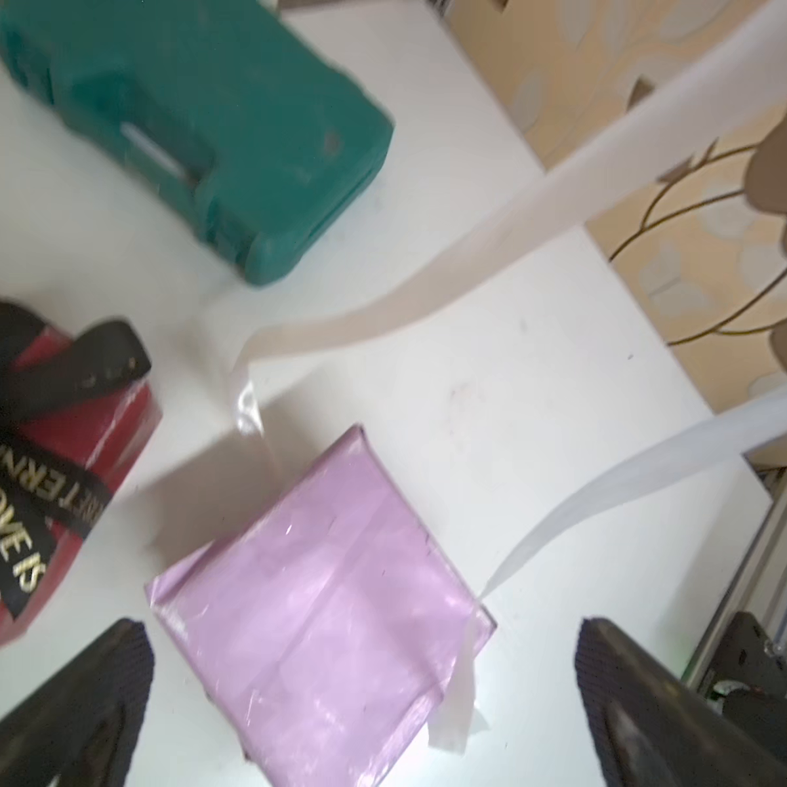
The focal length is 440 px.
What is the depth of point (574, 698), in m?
0.34
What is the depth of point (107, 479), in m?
0.23
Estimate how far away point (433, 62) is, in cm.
51.2
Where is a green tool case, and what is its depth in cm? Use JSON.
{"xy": [193, 75], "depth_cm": 32.0}
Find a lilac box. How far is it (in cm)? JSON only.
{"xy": [315, 613], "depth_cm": 22.3}
